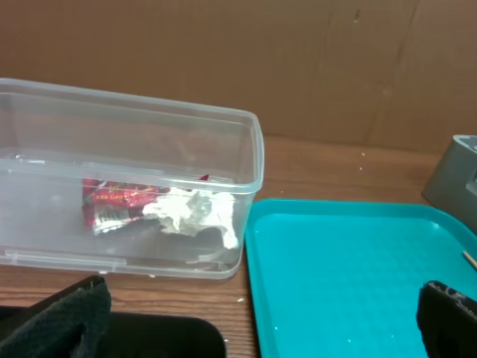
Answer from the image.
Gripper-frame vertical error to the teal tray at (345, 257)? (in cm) Go 16.5 cm down.
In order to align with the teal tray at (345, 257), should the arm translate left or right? I'd say right.
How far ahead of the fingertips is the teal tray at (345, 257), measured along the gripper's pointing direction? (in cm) That'd be 21.7 cm.
